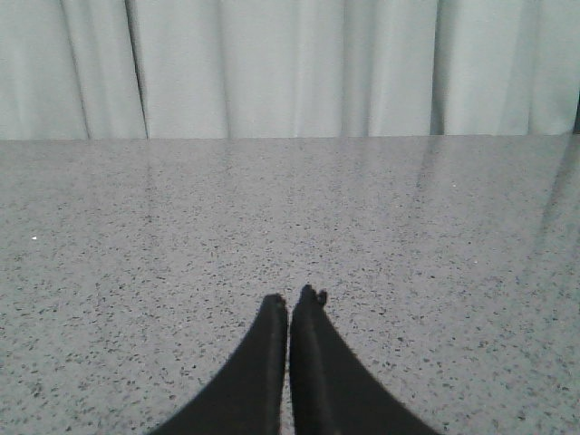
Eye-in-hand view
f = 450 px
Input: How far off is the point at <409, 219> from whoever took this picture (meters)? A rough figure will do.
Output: 0.39
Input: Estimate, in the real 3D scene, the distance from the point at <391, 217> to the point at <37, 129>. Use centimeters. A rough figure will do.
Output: 44
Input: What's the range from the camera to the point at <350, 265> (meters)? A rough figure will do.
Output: 0.32
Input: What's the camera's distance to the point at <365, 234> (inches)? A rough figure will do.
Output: 14
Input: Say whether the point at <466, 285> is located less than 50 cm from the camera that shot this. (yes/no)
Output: Yes
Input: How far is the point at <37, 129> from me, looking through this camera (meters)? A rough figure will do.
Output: 0.55
